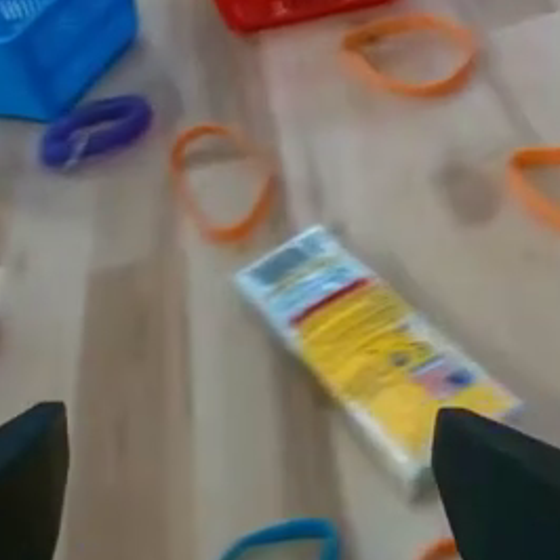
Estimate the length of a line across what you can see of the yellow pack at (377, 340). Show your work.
Real size ≈ 3.7 cm
Edges: (323, 386), (414, 310)
Size in pixels = √((414 − 323)² + (386 − 310)²) = 119 px
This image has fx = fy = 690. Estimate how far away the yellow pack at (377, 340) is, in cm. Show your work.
Distance from the camera = focal length × real size ÷ size in pixels = 690 × 3.7 ÷ 119 = 21.5 cm
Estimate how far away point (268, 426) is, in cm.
21.6
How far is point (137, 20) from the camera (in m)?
0.40
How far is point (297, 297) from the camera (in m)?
0.23
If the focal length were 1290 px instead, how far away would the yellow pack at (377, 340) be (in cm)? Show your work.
Distance from the camera = focal length × real size ÷ size in pixels = 1290 × 3.7 ÷ 119 = 40.1 cm
